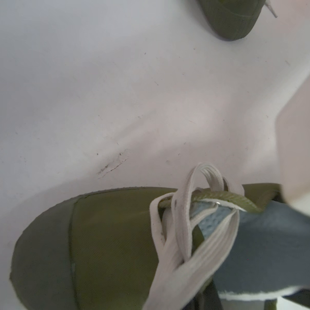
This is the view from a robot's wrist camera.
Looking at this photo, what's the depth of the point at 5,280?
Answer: Looks like 16.5 centimeters.
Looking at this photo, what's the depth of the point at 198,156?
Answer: Looks like 19.5 centimeters.
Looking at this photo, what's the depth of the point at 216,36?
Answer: Looks like 23.4 centimeters.
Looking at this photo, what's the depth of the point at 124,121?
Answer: Looks like 20.1 centimeters.
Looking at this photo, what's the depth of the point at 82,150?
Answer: Looks like 19.2 centimeters.
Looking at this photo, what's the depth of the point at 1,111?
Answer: Looks like 19.9 centimeters.
